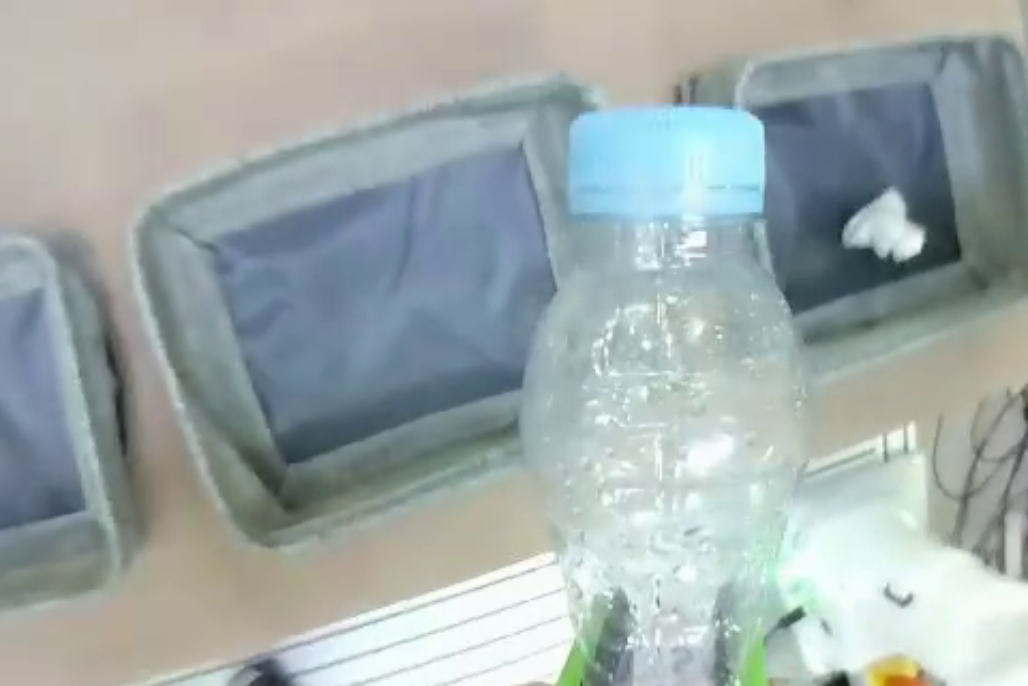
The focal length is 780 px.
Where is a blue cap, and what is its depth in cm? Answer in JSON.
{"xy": [643, 161], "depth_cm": 9.7}
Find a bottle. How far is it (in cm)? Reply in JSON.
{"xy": [662, 391], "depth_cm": 9.8}
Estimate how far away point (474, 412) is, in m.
0.53
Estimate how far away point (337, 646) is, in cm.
69.3
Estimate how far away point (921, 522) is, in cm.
87.5
